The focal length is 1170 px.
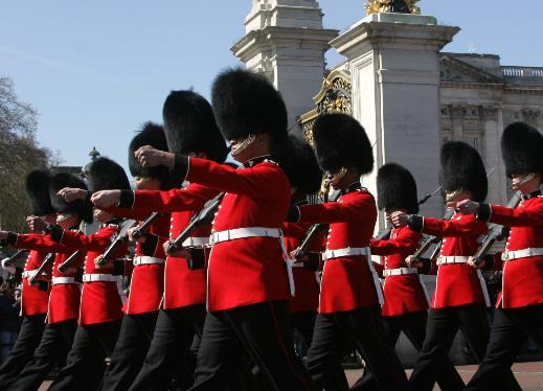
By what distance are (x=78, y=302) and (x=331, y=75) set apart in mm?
5638

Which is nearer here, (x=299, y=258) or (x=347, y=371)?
(x=299, y=258)

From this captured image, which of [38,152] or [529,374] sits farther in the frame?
[38,152]

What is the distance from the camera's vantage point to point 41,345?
8069mm

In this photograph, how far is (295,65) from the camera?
13.6 m

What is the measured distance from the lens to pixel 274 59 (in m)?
13.6

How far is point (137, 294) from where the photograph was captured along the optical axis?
6370 mm

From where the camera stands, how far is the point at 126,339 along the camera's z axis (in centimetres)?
636

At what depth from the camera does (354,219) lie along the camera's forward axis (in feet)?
20.0

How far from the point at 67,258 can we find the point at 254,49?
6.36 metres

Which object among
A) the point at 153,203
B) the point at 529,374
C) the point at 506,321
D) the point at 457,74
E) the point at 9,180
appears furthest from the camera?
the point at 457,74

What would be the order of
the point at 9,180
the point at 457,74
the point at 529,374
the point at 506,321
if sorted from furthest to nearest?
the point at 457,74 > the point at 9,180 > the point at 529,374 > the point at 506,321

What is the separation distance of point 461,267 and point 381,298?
3.37ft

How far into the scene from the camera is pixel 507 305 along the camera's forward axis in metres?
6.66

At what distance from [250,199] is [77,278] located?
10.00 feet

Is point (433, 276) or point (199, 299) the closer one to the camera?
point (199, 299)

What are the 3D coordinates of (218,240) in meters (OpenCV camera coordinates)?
(-0.24, 0.21, 5.33)

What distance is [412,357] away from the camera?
11.3 m

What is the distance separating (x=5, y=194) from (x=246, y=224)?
36708mm

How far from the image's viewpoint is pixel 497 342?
670 centimetres

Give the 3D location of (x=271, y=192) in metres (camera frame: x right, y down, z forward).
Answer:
(0.00, -0.01, 5.21)

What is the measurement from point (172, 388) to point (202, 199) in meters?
3.07

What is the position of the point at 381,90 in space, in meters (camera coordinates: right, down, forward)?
(1.10, -1.06, 11.73)
